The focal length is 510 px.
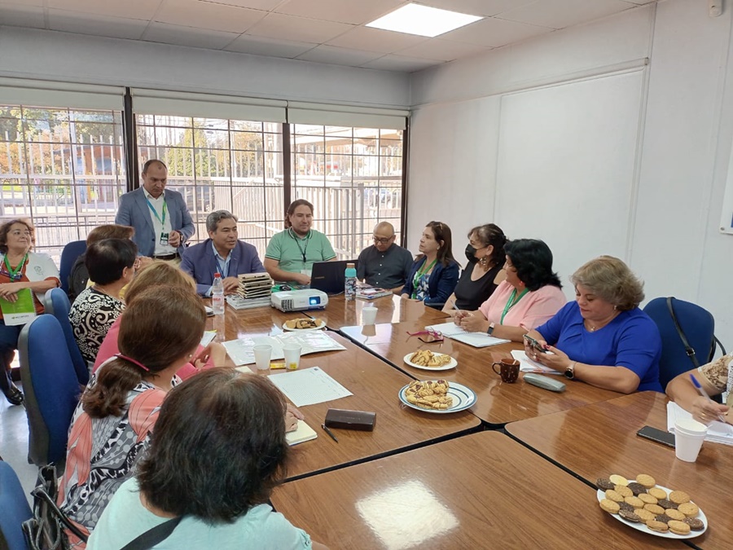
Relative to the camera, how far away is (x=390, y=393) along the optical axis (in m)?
1.77

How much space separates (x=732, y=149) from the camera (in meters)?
2.90

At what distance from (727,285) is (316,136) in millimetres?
3975

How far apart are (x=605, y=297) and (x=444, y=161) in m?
3.52

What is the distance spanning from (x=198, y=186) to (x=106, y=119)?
0.97 metres

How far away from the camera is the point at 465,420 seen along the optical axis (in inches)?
62.1

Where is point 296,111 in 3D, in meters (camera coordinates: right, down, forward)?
(-0.69, -1.61, 5.00)

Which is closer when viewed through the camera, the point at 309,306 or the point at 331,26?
the point at 309,306

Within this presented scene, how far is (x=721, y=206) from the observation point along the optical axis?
9.82ft

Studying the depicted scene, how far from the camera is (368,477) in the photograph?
125cm

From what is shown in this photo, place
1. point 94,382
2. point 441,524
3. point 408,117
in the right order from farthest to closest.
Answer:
point 408,117, point 94,382, point 441,524

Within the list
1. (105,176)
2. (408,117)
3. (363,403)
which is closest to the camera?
(363,403)

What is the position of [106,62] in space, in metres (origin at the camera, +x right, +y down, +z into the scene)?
(-2.14, -1.75, 4.18)

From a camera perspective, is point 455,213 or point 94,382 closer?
point 94,382

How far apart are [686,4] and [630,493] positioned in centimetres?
318

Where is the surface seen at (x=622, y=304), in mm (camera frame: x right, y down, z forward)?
(996, 114, 1972)

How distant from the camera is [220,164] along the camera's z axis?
16.6 ft

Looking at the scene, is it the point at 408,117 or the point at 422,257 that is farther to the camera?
the point at 408,117

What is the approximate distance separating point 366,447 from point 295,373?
599 mm

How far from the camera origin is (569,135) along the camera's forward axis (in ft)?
12.8

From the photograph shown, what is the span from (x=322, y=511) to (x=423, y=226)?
15.2ft

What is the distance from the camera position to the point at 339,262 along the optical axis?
11.1 ft

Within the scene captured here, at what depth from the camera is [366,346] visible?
2.31 metres
